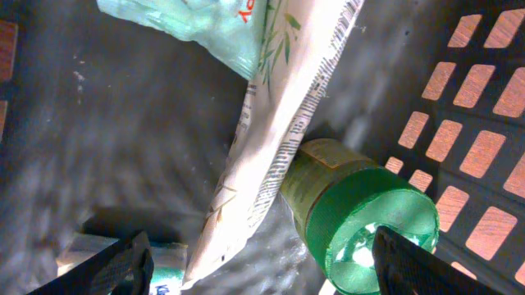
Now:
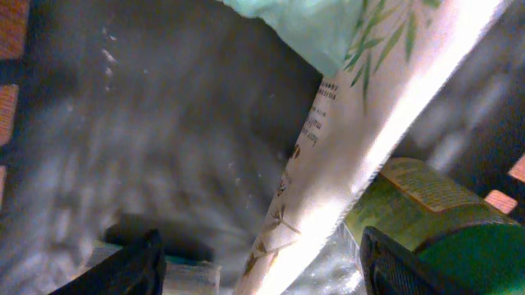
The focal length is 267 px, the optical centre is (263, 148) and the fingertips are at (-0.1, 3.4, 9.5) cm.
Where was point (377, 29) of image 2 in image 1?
[271, 44]
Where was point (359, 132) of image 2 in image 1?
[267, 113]
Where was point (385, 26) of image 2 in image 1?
[275, 42]
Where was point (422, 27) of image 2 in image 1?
[293, 41]
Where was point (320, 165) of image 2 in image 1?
[246, 141]
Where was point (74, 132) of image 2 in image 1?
[52, 139]
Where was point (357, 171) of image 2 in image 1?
[266, 139]
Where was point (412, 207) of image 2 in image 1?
[319, 168]
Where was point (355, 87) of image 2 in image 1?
[265, 84]
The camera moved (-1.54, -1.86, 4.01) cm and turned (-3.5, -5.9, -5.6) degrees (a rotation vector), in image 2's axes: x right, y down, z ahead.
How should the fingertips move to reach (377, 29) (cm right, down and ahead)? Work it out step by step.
In image 1: (271, 44)
Lens distortion: small
With the camera's turn undone = (271, 44) rotated by (3.5, 5.9, 5.6) degrees = (311, 26)
Parallax in x = 311 - 377 = -66 px
Pixels from centre = 311 - 263 = 48 px
Depth = (focal length · move right - pixels from centre · move ahead) / parallax = (267 · (-1.54) - 48 · 4.01) / (-66) = (-411.18 - 192.48) / (-66) = -603.66 / (-66) = 9.1 cm
Right of the camera = (x - centre x) · depth / focal length = (377 - 263) · 9.1 / 267 = 3.9 cm
Down from the camera = (y - centre y) · depth / focal length = (29 - 148) · 9.1 / 267 = -4.1 cm
From the fingertips = (right, down, depth) - fingertips = (3.9, -4.1, 9.1) - (-0.1, 3.4, 9.5) = (4.0, -7.5, -0.4) cm
If I closed now, would that point be between the fingertips? no
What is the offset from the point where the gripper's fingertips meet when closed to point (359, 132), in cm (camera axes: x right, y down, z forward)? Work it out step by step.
In image 1: (267, 113)
Lens distortion: small
With the camera's turn undone = (267, 113) rotated by (3.5, 5.9, 5.6) degrees = (299, 98)
Parallax in x = 299 - 359 = -60 px
Pixels from centre = 299 - 263 = 36 px
Depth = (focal length · move right - pixels from centre · move ahead) / parallax = (267 · (-1.54) - 36 · 4.01) / (-60) = (-411.18 - 144.36) / (-60) = -555.54 / (-60) = 9.3 cm
Right of the camera = (x - centre x) · depth / focal length = (359 - 263) · 9.3 / 267 = 3.3 cm
Down from the camera = (y - centre y) · depth / focal length = (132 - 148) · 9.3 / 267 = -0.6 cm
From the fingertips = (right, down, depth) - fingertips = (3.3, -0.6, 9.3) - (-0.1, 3.4, 9.5) = (3.4, -4.0, -0.2) cm
If I closed now, would that point be between the fingertips? no
